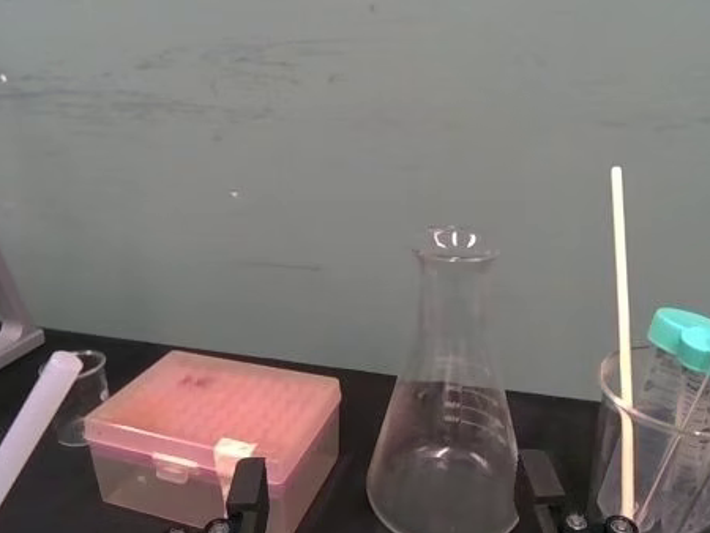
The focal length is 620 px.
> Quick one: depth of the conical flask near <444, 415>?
From the viewpoint of this photo, the conical flask near <444, 415> is 301 mm away.
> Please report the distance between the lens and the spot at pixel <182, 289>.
In this image, the depth of the spot at pixel <182, 289> is roughly 826 mm.
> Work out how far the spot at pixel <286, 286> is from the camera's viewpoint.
As far as I can tell, the spot at pixel <286, 286> is 777 mm from the camera.
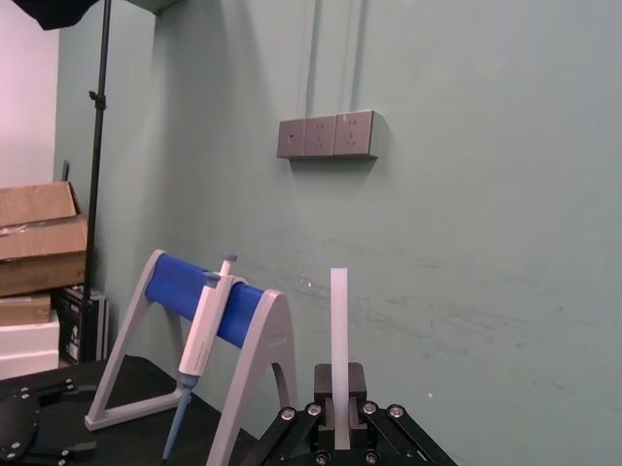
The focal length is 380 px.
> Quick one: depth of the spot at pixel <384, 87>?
From the viewpoint of this photo, the spot at pixel <384, 87> is 765 mm away.
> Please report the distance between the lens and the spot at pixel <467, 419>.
In this image, the depth of the spot at pixel <467, 419> is roughly 646 mm.
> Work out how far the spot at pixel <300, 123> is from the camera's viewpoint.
As far as I can tell, the spot at pixel <300, 123> is 864 mm from the camera.
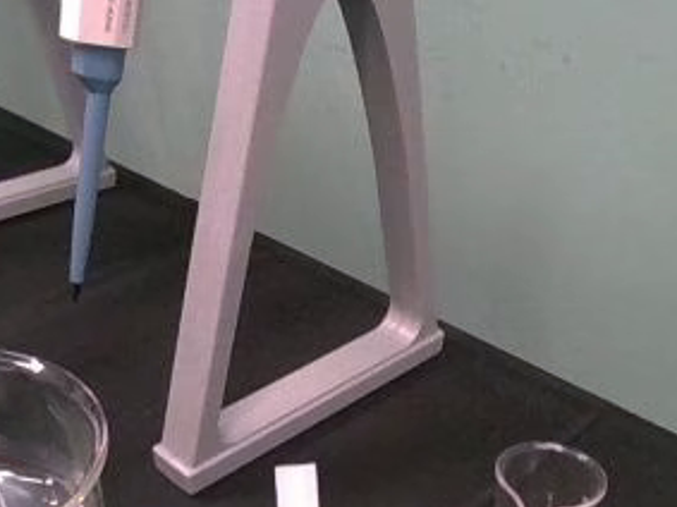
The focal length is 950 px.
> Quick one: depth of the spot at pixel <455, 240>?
From the viewpoint of this photo, the spot at pixel <455, 240> is 848 mm away.
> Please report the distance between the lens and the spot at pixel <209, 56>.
In this image, the depth of the spot at pixel <209, 56> is roughly 988 mm.
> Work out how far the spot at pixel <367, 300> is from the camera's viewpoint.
As far as I can tell, the spot at pixel <367, 300> is 534 mm from the camera.
